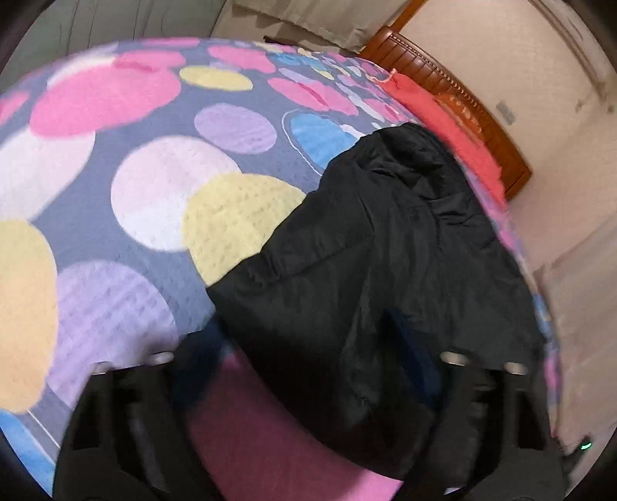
1. Looking at this photo, is point 298,121 farther from the camera than point 134,185? Reply YES or NO.
YES
2. From where this photo was taken, how far away is point 145,288? A rough figure will do. Answer in a sentence.
From the look of it, point 145,288 is 0.09 m from the camera.
3. With point 265,179 as zero, what's the depth of point 366,121? A rough figure will do. Answer in a sentence.
In this image, point 366,121 is behind point 265,179 by roughly 0.23 m.
4. Compute the depth of point 400,274 in camera coordinates. A rough figure will do. Answer in a sentence.
From the viewpoint of this photo, point 400,274 is 0.15 m away.
5. Is point 297,228 nearer than 0.1 m to the camera or not? Reply YES or NO.
NO
6. How far is it from point 134,185 over to point 366,121? A rough figure will do. Answer in a sentence.
The distance separating point 134,185 and point 366,121 is roughly 0.41 m.
7. How much is the distance from point 298,121 to point 265,179? A rough figure will do. Answer in a sentence.
In the real scene, point 298,121 and point 265,179 are separated by 0.13 m, point to point.
